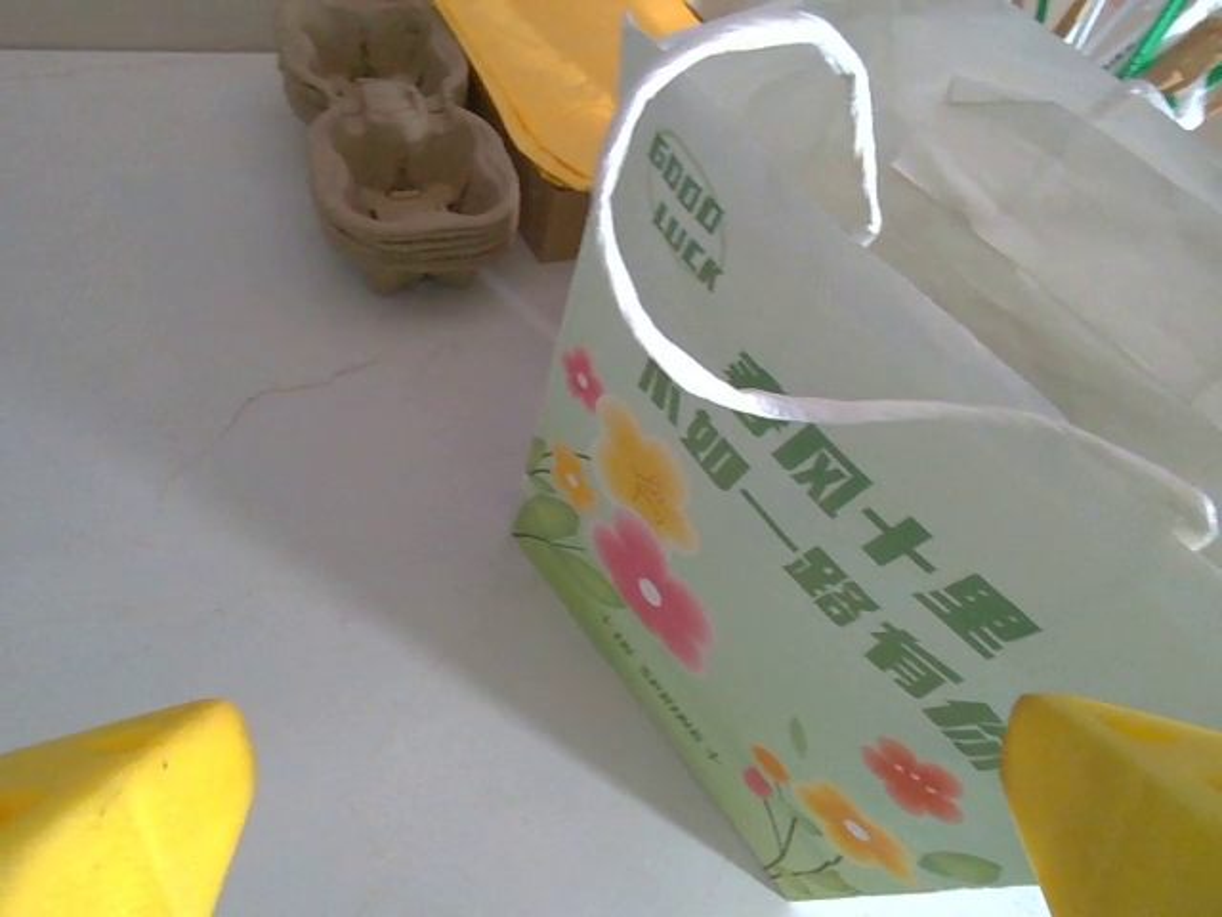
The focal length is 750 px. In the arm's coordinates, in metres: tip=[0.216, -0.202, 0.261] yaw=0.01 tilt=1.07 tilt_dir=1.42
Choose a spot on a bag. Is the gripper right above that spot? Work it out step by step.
Bag: at (829, 583)
Where the gripper would land: (452, 890)
Offset right in the picture ~ 0.071 m
Offset up in the picture ~ 0.055 m
Picture right, in the arm's axes = (cos(yaw), sin(yaw)) = (cos(0.01), sin(0.01)) = (1.000, 0.010)
Picture up, in the arm's axes = (-sin(yaw), cos(yaw)) = (-0.010, 1.000)
Move = offset right * picture right + offset up * picture up = 0.071 * (1.000, 0.010) + 0.055 * (-0.010, 1.000) = (0.070, 0.056) m
Target = tip + move = (0.216, -0.202) + (0.070, 0.056) = (0.286, -0.146) m
Length of the move = sqrt(0.070**2 + 0.056**2) = 0.090 m
Lined up (within 0.02 m)? 0.090 >= 0.02, so no
